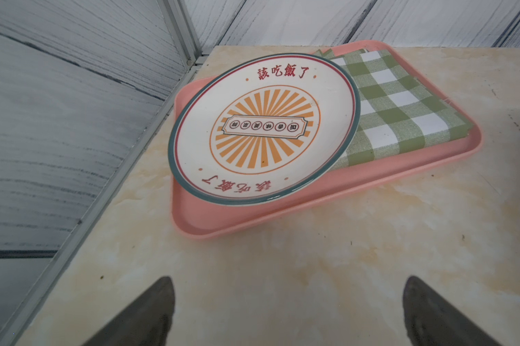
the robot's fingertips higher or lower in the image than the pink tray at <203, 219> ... lower
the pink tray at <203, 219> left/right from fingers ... 6.7 centimetres to the left
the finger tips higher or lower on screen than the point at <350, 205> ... lower
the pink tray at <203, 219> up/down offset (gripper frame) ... 5.4 centimetres down
